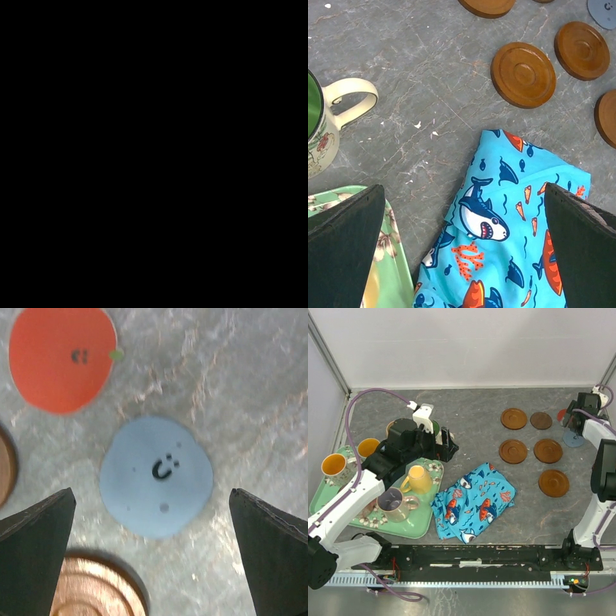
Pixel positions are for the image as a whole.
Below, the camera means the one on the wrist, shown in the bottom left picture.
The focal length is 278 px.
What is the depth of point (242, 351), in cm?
19.7
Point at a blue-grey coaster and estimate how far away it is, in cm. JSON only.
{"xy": [156, 475], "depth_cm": 20.5}
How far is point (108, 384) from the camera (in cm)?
20.1
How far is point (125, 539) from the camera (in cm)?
21.1
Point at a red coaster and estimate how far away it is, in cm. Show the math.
Pixel: (62, 356)
Opposite edges: (9, 361), (112, 361)
Size in the image = 112 - 9 = 103 px
Real size ≈ 7.5 cm
Depth = focal length * real size / size in the image = 278 * 7.5 / 103 = 20.2 cm
